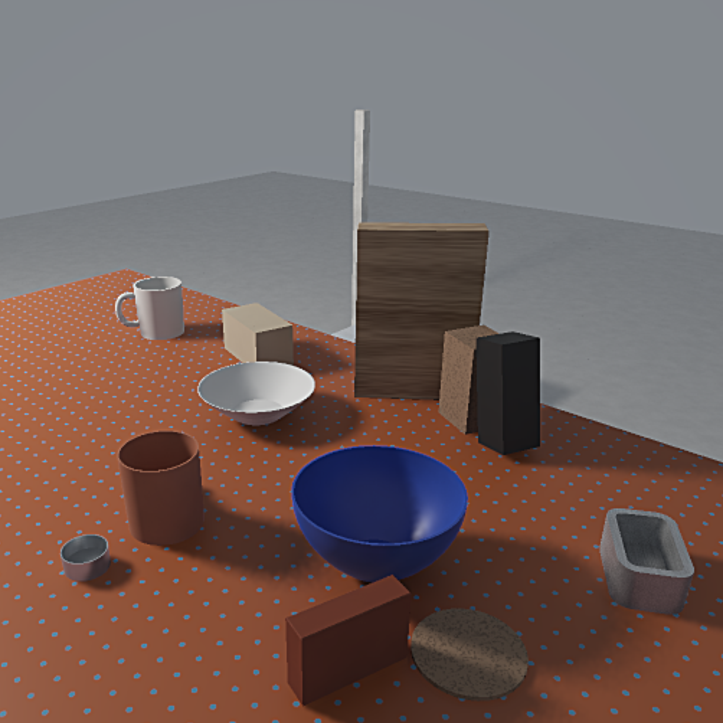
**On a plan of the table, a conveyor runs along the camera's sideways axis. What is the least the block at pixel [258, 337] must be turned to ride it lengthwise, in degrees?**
56 degrees

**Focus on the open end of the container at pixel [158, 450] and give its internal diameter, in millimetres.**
73mm

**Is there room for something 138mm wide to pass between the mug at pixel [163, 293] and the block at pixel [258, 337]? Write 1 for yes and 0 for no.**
0

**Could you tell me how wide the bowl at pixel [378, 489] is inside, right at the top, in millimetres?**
147mm

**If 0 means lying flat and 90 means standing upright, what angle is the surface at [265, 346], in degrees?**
90 degrees

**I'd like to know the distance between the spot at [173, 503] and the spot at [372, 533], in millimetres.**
190mm

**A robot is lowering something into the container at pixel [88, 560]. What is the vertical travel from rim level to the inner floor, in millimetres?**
15mm

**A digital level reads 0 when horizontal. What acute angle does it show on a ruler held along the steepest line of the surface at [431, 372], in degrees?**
90 degrees

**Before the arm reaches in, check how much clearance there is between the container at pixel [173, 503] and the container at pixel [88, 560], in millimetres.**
31mm

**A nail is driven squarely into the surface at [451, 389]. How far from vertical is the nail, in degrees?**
90 degrees

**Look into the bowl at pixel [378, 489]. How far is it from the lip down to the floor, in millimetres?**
76mm

